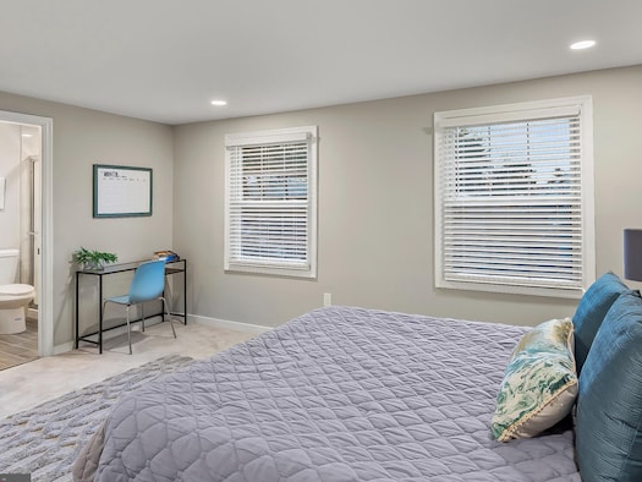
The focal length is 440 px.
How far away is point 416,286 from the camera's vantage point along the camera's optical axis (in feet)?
13.4

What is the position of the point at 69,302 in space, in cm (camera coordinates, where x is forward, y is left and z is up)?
(457, 253, -62)

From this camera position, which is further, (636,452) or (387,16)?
(387,16)

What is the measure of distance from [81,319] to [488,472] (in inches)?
179

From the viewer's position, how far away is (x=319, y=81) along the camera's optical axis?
3603mm

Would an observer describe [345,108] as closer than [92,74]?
No

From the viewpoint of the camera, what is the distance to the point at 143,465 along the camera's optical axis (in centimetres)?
145

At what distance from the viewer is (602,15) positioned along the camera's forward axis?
2374 millimetres

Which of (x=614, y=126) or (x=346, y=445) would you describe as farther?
(x=614, y=126)

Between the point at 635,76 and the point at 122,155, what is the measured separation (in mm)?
4863

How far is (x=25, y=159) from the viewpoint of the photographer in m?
5.67

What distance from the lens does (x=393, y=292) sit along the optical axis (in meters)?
4.21

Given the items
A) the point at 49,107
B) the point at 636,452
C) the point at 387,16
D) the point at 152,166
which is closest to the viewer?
the point at 636,452

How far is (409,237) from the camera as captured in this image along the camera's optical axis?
4108 millimetres

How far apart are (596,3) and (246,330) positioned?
4281mm

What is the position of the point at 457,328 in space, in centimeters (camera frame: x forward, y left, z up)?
(250, -78, -50)

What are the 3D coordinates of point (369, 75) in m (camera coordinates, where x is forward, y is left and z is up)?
(3.44, -0.38, 1.29)

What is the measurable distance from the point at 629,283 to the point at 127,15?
381 cm

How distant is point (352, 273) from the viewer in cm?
442

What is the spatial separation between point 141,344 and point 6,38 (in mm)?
2986

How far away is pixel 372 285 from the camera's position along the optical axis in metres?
4.31

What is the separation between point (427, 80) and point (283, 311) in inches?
108

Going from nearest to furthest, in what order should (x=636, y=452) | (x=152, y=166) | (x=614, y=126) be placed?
(x=636, y=452) < (x=614, y=126) < (x=152, y=166)
